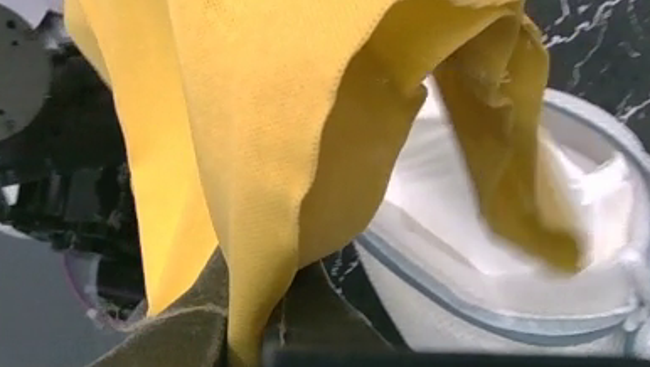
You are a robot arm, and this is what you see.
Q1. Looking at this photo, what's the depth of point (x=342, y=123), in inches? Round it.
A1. 4

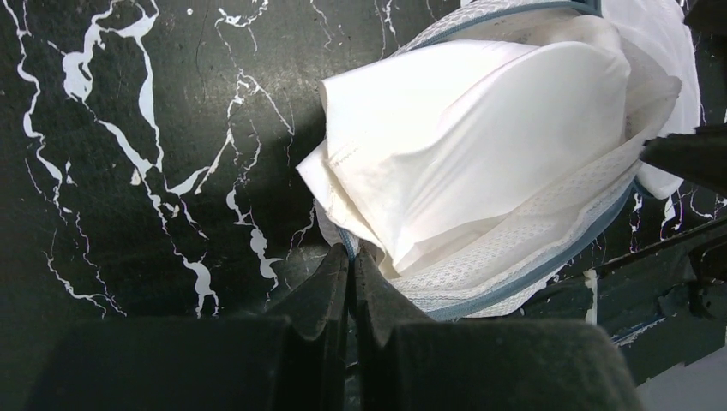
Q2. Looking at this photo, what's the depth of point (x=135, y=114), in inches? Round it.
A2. 7

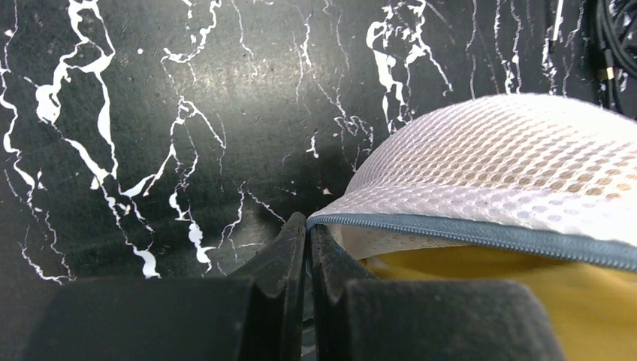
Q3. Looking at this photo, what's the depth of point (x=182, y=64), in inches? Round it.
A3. 8

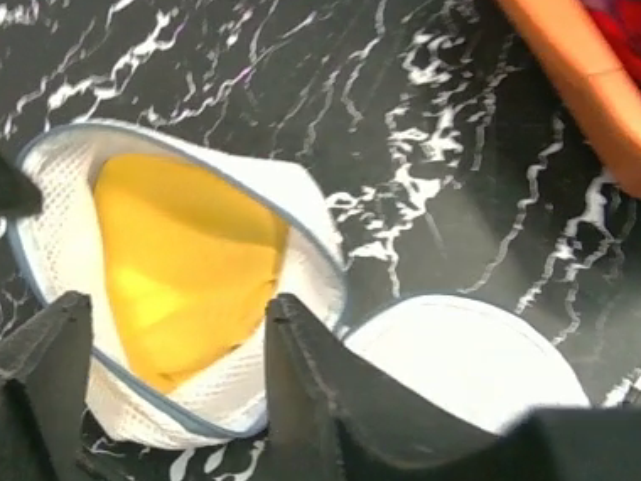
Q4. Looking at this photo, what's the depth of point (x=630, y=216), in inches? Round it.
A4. 18

